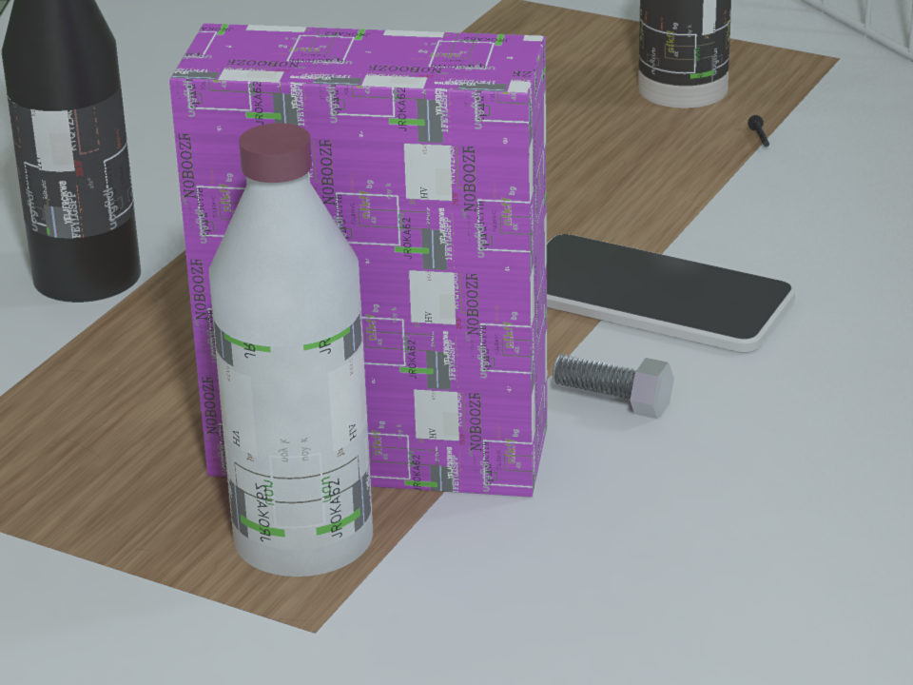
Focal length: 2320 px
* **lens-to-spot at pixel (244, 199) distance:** 0.98 meters
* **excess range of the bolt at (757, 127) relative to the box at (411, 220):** 0.39 meters
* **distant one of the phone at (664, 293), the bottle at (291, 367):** the phone
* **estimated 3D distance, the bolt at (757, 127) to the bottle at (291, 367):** 0.51 meters
